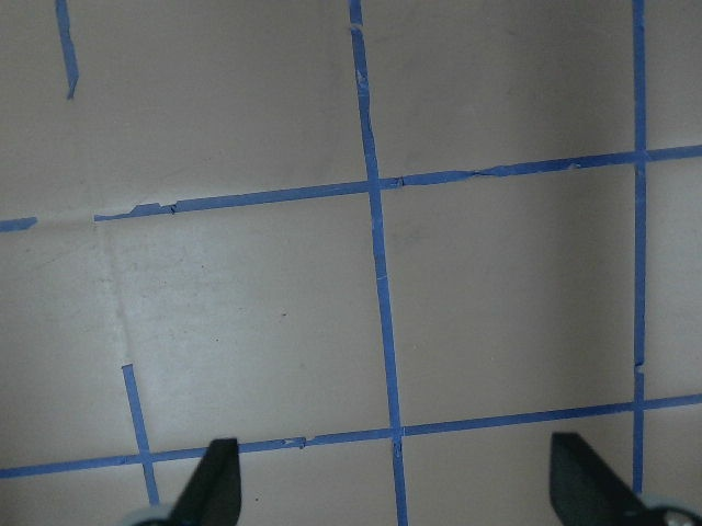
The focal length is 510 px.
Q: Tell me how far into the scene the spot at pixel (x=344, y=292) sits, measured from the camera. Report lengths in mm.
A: Around 470 mm.
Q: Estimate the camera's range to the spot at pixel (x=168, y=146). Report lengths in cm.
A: Depth: 44 cm.
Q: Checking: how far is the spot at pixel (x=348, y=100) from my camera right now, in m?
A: It's about 0.44 m away.
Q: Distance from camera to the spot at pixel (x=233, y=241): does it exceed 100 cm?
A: No.
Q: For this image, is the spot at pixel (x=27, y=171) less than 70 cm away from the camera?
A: Yes.
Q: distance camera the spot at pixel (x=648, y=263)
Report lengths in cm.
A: I'd say 47 cm.
